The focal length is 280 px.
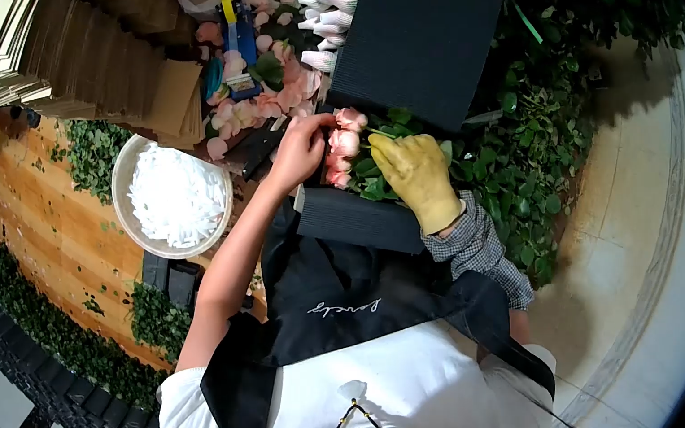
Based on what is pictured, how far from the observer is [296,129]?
41.2 cm

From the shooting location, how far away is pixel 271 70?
445 mm

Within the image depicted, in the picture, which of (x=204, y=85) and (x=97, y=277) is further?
(x=97, y=277)

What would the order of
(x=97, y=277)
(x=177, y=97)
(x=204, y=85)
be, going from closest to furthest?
1. (x=177, y=97)
2. (x=204, y=85)
3. (x=97, y=277)

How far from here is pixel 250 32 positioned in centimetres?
43.6

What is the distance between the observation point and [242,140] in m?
0.51

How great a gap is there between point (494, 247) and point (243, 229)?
384 mm

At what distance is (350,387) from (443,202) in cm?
25.7

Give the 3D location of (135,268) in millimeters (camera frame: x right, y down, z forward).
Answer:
(-1299, 381, 1374)

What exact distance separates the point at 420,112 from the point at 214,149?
394mm

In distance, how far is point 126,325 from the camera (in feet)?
4.59

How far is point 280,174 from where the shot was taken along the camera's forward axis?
1.349 feet

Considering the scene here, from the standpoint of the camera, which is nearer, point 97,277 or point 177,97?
point 177,97

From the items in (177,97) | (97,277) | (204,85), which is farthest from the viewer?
(97,277)

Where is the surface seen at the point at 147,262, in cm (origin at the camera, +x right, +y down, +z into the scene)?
(-107.8, 29.3, 124.7)

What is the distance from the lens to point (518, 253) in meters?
0.57

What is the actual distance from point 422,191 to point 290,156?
201mm

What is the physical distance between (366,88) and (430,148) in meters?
0.12

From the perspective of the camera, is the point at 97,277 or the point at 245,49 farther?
the point at 97,277

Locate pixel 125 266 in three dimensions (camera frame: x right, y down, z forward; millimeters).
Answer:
(-1394, 380, 1364)

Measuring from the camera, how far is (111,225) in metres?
1.32

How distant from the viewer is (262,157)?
52.0 centimetres

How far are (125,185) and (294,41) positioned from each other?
3.479ft
